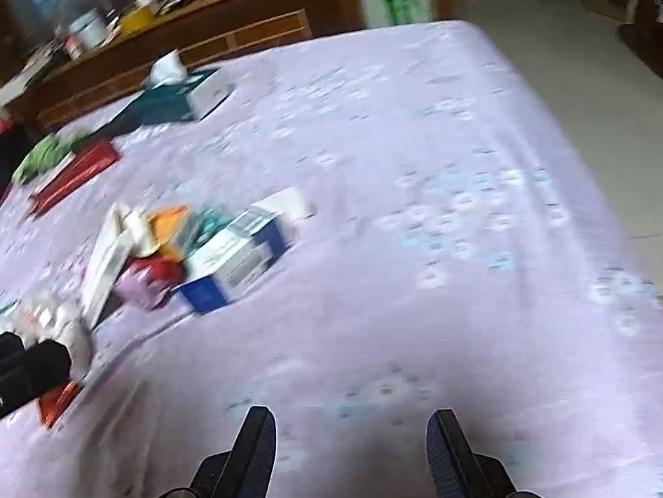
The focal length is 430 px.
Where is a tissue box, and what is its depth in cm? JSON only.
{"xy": [223, 268], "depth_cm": 30.8}
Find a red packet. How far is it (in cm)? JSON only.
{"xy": [98, 153], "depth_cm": 56.0}
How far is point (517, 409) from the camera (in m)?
0.232
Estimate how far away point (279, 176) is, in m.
0.424
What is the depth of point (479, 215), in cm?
33.2
